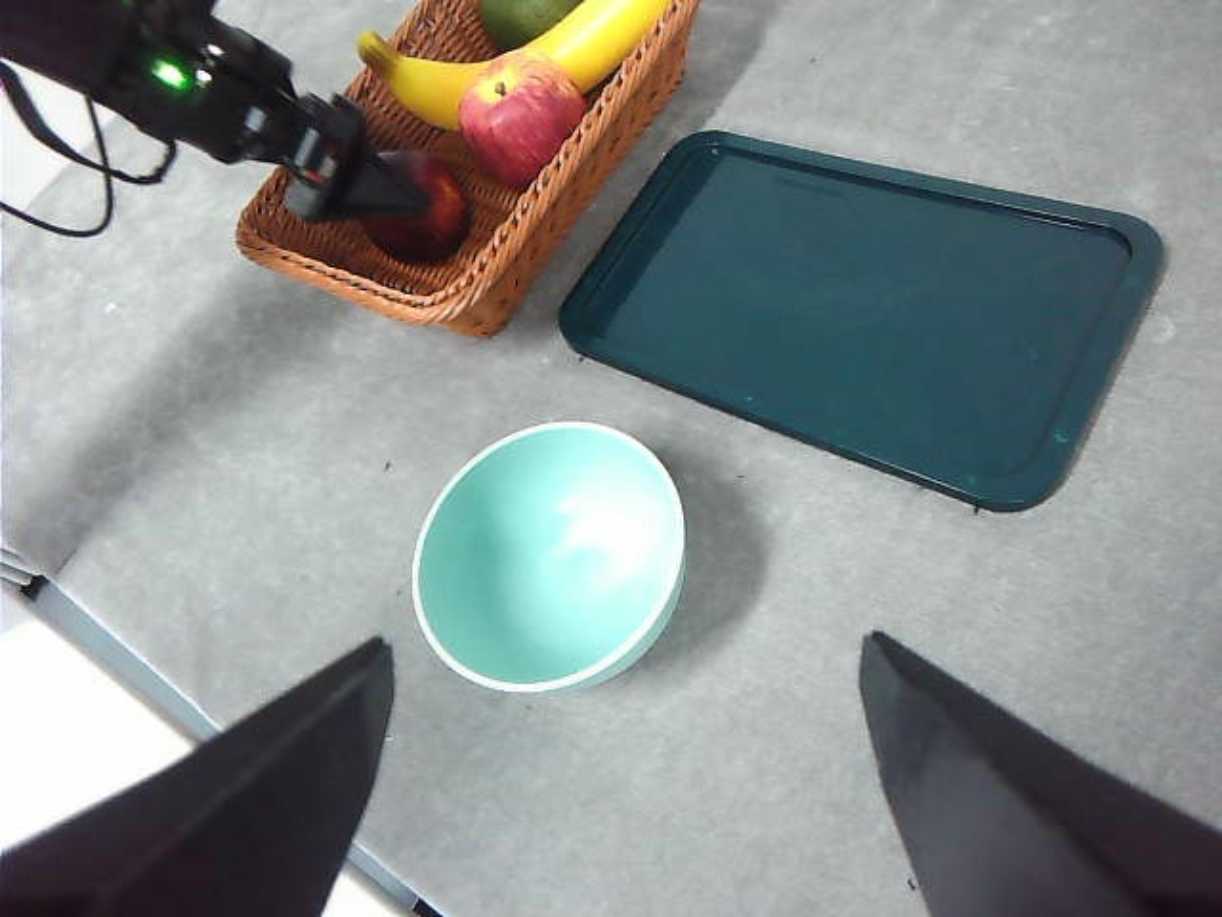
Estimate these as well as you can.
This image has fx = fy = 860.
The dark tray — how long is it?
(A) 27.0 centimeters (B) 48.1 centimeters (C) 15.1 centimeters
A
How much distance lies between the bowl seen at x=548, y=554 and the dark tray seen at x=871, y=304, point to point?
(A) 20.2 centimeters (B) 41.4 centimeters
A
